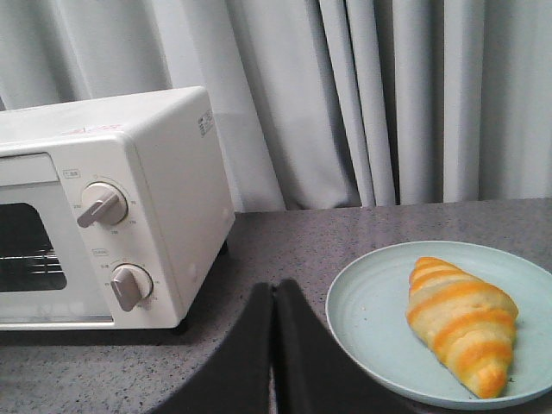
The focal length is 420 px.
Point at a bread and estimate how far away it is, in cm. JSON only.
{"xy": [463, 321], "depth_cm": 31.8}
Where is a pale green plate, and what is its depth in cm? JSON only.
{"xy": [371, 319], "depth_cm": 39.2}
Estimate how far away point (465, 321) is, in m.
0.318
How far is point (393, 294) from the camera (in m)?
0.420
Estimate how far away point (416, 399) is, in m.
0.296
